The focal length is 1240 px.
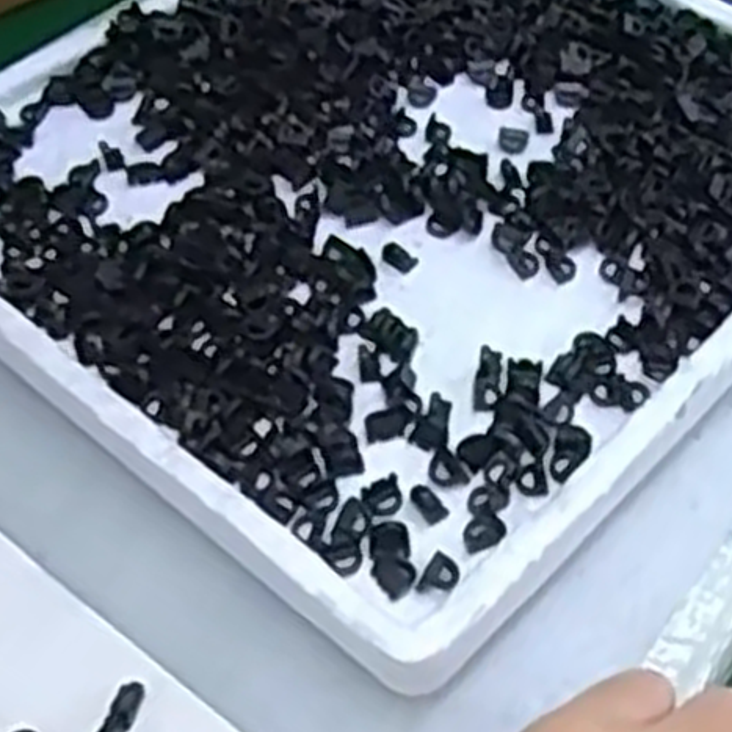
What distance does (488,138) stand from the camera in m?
0.40

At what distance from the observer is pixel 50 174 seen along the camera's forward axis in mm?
399

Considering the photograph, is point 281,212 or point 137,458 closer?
point 137,458

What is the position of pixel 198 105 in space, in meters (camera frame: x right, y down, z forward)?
(-0.055, -0.086, 0.415)

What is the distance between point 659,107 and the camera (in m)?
0.41

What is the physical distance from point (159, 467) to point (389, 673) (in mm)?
77

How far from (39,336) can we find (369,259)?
0.09m

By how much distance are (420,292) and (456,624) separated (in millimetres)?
111

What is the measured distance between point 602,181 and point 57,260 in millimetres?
166

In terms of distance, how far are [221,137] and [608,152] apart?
0.12 m

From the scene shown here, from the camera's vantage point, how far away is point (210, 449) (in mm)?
324

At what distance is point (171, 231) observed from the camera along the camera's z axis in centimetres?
37.5

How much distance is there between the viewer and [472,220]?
380mm

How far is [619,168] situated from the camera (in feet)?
1.27

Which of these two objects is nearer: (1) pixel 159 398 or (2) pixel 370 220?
(1) pixel 159 398

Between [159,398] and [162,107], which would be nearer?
[159,398]

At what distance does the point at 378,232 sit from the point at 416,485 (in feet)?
0.31

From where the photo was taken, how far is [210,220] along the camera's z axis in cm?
37.9

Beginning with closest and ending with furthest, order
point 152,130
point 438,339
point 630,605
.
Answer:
point 630,605 < point 438,339 < point 152,130

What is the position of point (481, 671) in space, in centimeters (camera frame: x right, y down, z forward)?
(2.8, 7.3, 30.0)

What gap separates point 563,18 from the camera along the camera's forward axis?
44.0cm

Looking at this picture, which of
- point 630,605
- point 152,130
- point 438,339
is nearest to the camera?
point 630,605

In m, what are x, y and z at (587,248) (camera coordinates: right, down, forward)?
(0.067, -0.036, 0.372)
